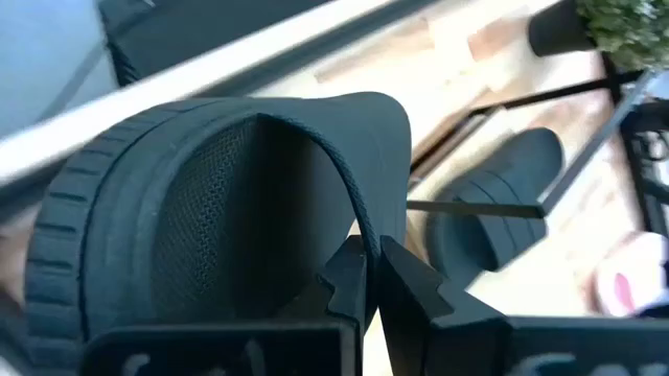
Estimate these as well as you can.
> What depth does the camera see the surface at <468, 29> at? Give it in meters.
0.461 m
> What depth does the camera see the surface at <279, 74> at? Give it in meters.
0.326 m
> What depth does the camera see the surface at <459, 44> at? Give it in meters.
0.451 m
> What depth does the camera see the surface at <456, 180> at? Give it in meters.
0.365 m
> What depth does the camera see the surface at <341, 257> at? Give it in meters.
0.086 m
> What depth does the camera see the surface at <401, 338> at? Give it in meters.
0.071 m
